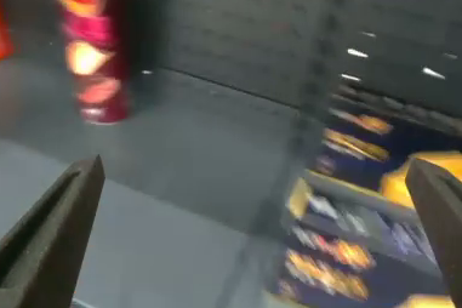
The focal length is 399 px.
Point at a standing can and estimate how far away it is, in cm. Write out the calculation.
Location: (92, 43)
Endpoints: (66, 45), (124, 38)
Size in pixels = √((124 - 66)² + (45 - 38)²) = 58 px
Physical size ≈ 6.1 cm
Distance from the camera = focal length × physical size / size in pixels = 399 × 6.1 / 58 = 42.0 cm
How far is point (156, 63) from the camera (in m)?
0.505
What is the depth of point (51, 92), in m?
0.509
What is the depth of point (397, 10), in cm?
37.1
